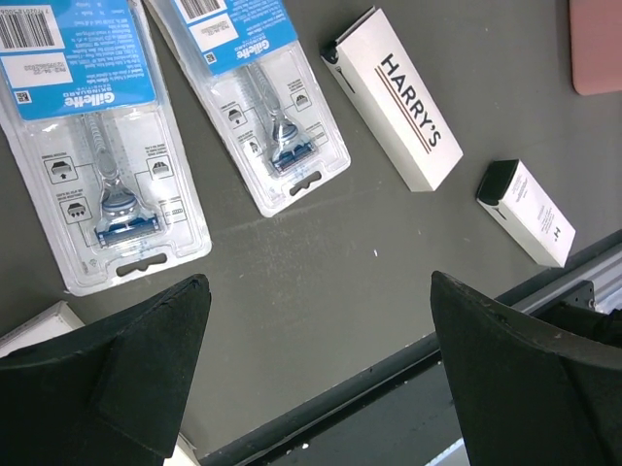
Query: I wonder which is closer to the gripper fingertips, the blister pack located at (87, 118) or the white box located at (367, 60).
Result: The blister pack
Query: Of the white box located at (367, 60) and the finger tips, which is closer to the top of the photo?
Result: The white box located at (367, 60)
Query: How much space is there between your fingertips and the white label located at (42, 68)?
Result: Roughly 22.1 cm
